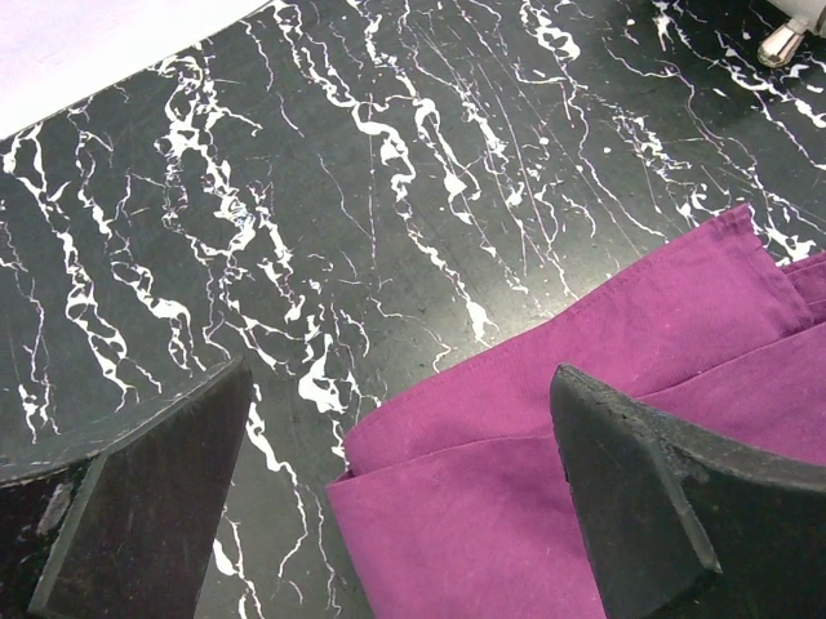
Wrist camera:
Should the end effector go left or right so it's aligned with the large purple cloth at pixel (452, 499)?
Should be right.
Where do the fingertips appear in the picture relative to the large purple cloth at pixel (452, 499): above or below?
The fingertips appear above the large purple cloth at pixel (452, 499) in the picture.
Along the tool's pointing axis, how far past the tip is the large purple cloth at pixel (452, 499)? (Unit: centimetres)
Still 1.2cm.
